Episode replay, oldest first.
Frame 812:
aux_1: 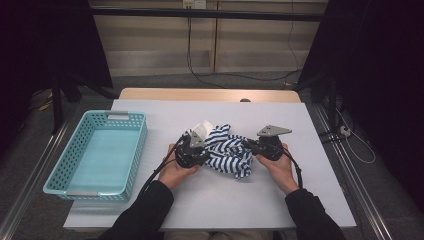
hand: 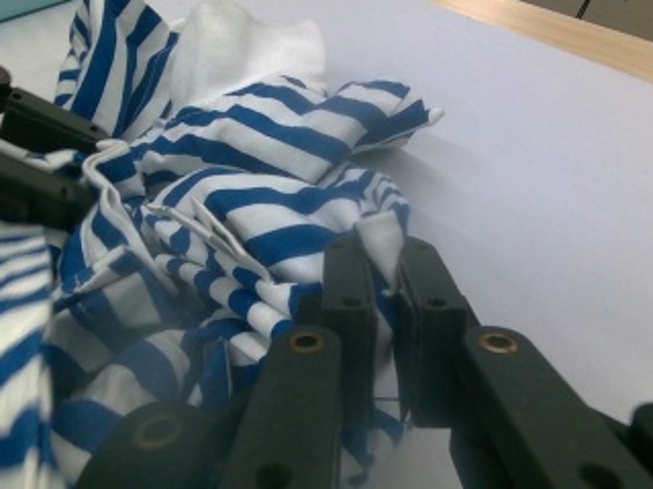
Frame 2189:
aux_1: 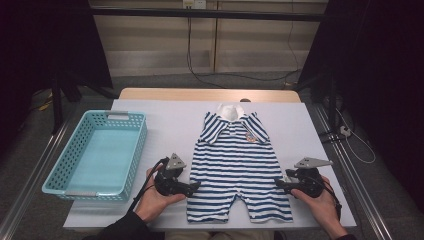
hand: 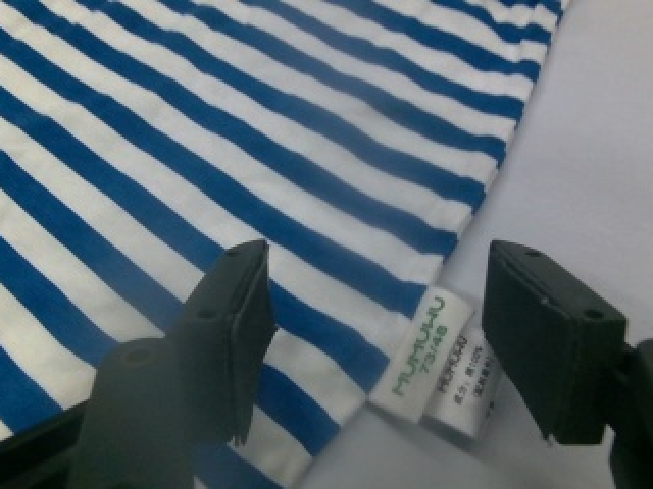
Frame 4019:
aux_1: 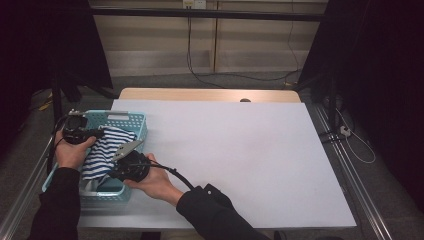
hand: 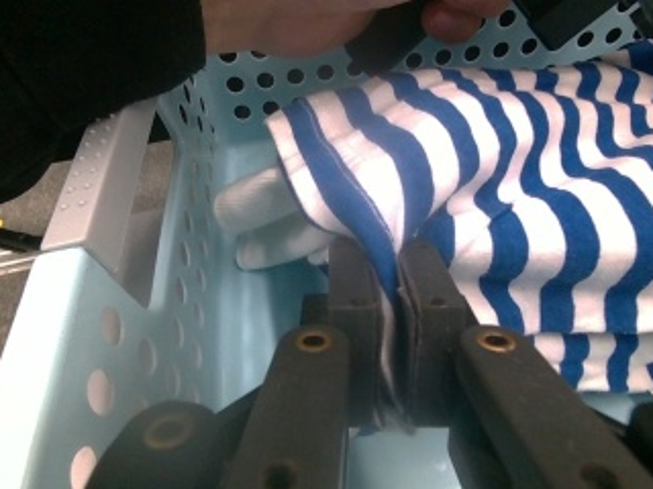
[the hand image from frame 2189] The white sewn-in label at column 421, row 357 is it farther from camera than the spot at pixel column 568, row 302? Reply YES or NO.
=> YES
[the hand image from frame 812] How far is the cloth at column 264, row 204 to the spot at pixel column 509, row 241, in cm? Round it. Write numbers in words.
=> ten centimetres
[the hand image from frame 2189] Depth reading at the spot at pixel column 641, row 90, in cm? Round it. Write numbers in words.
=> fourteen centimetres
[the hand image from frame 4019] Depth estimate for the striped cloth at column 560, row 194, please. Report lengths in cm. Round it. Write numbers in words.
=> fourteen centimetres
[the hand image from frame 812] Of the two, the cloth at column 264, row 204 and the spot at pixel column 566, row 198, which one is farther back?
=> the spot at pixel column 566, row 198
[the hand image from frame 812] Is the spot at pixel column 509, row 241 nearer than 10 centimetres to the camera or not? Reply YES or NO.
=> NO
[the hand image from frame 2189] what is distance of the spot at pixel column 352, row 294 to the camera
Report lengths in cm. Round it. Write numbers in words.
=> twelve centimetres
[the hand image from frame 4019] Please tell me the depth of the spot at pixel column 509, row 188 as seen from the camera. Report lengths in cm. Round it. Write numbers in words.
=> fourteen centimetres
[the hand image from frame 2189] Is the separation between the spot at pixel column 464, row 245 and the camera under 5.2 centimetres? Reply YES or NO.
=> NO
